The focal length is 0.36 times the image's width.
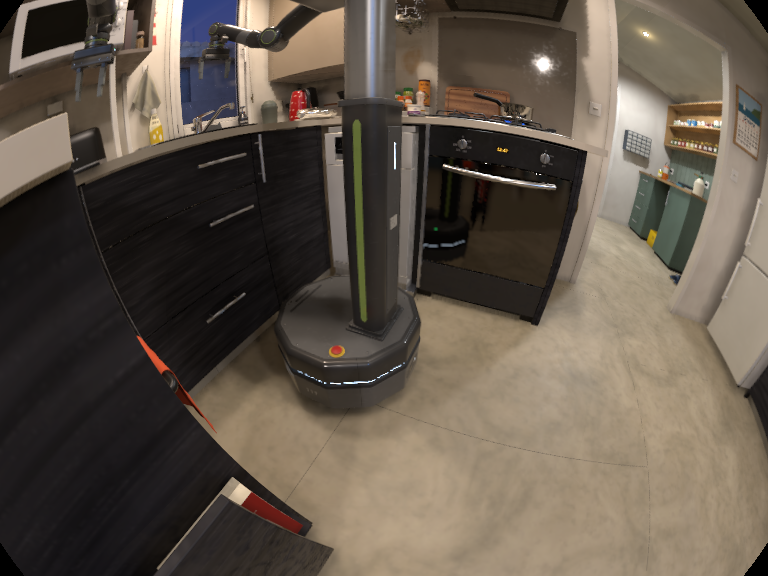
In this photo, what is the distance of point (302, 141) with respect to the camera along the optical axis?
1119 mm

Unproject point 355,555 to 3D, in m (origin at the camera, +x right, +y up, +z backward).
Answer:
(-0.075, -0.703, -0.486)

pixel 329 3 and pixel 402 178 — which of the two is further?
pixel 402 178

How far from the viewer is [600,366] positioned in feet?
3.280

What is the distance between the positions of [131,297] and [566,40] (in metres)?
2.301

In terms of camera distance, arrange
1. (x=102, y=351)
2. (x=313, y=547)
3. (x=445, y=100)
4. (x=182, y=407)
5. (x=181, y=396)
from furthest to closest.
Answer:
(x=445, y=100) > (x=313, y=547) > (x=181, y=396) > (x=182, y=407) > (x=102, y=351)

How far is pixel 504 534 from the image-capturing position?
0.508 metres

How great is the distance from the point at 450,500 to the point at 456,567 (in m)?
0.214

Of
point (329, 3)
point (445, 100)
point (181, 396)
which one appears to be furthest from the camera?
point (445, 100)

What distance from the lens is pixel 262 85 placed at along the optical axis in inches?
53.94

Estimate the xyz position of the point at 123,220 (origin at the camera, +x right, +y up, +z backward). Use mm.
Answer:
(-726, 188, -515)

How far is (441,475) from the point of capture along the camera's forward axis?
69.5cm

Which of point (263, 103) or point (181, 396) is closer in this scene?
point (181, 396)

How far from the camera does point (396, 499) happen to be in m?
0.635

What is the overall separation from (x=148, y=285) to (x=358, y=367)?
0.704 metres

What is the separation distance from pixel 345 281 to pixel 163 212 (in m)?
0.733

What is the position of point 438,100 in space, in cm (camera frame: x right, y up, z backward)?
(33.4, 114.8, -141.0)

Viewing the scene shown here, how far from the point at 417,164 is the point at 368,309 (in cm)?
74.6

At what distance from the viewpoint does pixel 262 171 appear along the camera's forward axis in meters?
0.934

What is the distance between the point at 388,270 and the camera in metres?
0.761

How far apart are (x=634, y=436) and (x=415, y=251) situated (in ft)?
4.442

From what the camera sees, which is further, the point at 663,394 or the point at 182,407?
the point at 663,394

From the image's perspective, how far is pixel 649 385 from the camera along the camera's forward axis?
2.782 feet
